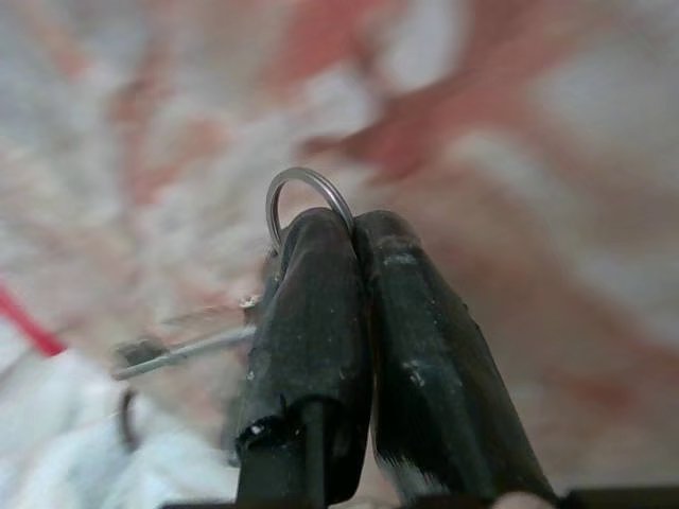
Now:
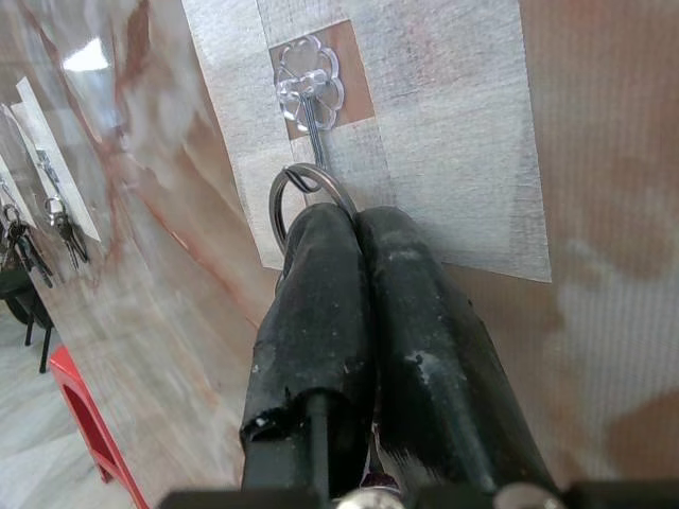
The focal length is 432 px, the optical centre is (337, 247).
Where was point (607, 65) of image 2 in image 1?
out of view
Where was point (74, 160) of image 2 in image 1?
out of view
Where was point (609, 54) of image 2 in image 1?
out of view
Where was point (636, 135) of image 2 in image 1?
out of view
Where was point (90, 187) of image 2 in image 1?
out of view
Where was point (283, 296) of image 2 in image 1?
on the gripper
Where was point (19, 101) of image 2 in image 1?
out of view
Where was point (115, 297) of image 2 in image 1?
out of view
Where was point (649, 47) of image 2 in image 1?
out of view
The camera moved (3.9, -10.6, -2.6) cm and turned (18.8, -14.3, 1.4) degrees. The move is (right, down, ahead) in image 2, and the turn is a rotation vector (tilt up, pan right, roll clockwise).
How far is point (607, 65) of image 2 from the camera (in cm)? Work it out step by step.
In image 1: out of view, so can't triangulate
Depth by eye ≈ 6.7 cm
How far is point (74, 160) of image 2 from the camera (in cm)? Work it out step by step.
In image 1: out of view, so can't triangulate
Depth by eye ≈ 27.0 cm
